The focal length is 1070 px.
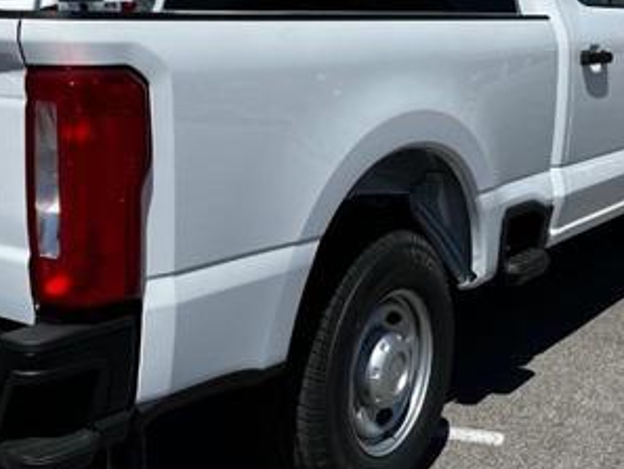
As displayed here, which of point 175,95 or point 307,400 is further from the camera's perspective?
point 307,400

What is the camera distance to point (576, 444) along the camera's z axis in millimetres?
3887

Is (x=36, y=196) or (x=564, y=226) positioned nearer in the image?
(x=36, y=196)

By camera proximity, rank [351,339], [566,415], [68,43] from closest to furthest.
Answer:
[68,43] → [351,339] → [566,415]

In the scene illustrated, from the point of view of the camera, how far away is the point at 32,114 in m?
2.17

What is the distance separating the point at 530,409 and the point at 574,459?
445mm

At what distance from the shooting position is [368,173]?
3.09m

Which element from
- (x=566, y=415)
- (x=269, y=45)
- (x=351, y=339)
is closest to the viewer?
(x=269, y=45)

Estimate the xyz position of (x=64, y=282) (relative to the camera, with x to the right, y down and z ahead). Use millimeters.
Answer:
(-517, 101, 2218)

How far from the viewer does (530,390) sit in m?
4.39

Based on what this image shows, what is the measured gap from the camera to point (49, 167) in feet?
7.19

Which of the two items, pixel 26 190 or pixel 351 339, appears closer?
pixel 26 190

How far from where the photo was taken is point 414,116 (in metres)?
3.11

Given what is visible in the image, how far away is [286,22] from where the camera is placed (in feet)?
8.68

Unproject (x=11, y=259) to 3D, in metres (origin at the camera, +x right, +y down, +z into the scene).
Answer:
(-0.65, 0.06, 2.28)

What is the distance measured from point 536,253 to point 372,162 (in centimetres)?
126

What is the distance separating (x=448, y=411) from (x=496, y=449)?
1.16 ft

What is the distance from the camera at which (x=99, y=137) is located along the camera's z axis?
217 centimetres

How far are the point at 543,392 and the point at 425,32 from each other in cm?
179

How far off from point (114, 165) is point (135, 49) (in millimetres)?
244

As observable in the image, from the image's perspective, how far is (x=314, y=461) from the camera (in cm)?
303

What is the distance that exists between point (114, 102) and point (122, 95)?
0.02 metres

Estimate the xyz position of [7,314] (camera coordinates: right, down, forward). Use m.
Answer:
(-0.67, 0.18, 2.34)
